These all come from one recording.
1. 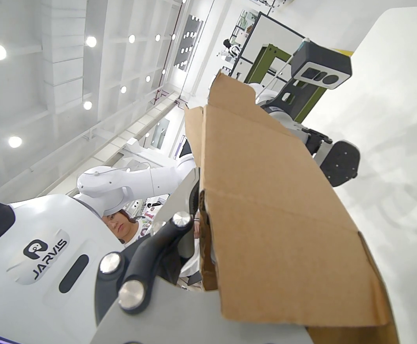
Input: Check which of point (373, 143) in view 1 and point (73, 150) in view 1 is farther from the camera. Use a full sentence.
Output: From the camera's viewpoint, the farther of point (373, 143) in view 1 and point (73, 150) in view 1 is point (73, 150) in view 1.
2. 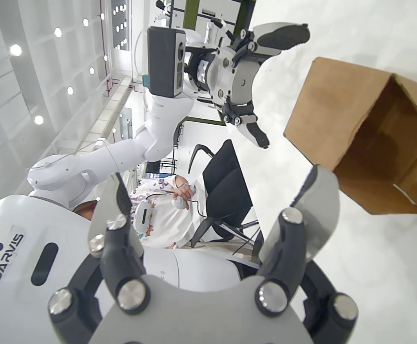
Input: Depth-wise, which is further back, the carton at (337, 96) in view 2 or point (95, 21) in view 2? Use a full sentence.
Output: Of the two, the carton at (337, 96) in view 2 and point (95, 21) in view 2, the farther is point (95, 21) in view 2.
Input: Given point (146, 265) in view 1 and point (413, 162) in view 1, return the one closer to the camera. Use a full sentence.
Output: Between point (146, 265) in view 1 and point (413, 162) in view 1, the one more in the foreground is point (146, 265) in view 1.
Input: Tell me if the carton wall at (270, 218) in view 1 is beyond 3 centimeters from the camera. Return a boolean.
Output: true
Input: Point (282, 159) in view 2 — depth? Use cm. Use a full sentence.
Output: Point (282, 159) in view 2 sits 34.6 centimeters from the camera.
